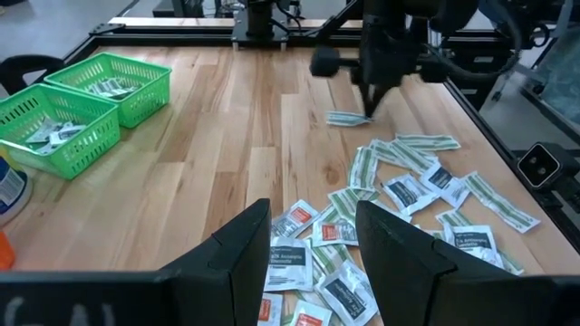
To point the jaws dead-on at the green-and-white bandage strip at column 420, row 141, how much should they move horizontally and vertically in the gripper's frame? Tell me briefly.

The gripper should go 18.2 cm right and 6.1 cm down.

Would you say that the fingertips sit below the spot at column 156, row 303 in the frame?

No.

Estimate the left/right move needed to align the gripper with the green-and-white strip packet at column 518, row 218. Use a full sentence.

The lateral move that lines the hand up with the green-and-white strip packet at column 518, row 218 is 25.8 cm right.

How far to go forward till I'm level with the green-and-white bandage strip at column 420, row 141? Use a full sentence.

The along-axis distance from the fingertips to the green-and-white bandage strip at column 420, row 141 works out to 33.3 cm.

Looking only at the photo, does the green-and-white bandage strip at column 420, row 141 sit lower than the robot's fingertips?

No.

